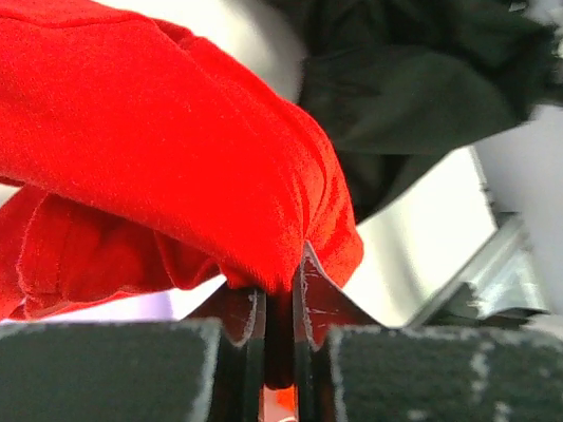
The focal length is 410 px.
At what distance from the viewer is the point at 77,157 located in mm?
96

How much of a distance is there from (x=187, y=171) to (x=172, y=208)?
10 mm

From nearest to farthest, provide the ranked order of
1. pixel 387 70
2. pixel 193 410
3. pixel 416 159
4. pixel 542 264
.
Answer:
pixel 193 410
pixel 387 70
pixel 416 159
pixel 542 264

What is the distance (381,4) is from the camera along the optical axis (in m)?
0.432

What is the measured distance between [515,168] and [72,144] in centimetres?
81.1

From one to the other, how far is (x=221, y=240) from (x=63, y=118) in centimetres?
4.8

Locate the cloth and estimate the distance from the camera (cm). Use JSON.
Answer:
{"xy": [136, 121], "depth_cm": 10.3}

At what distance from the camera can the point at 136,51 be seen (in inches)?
4.43

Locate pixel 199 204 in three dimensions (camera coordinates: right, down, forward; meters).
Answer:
(-0.020, -0.002, 0.099)

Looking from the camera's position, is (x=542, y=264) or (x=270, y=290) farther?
(x=542, y=264)

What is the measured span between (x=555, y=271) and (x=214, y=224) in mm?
895

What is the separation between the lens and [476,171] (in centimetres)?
74.0

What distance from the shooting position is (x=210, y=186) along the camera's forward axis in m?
0.102

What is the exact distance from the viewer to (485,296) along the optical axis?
715 millimetres

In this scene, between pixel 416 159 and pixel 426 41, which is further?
pixel 416 159

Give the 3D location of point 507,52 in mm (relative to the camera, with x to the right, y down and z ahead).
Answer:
(251, -176, 446)

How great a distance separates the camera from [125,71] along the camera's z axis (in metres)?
0.108

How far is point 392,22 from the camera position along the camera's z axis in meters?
0.438
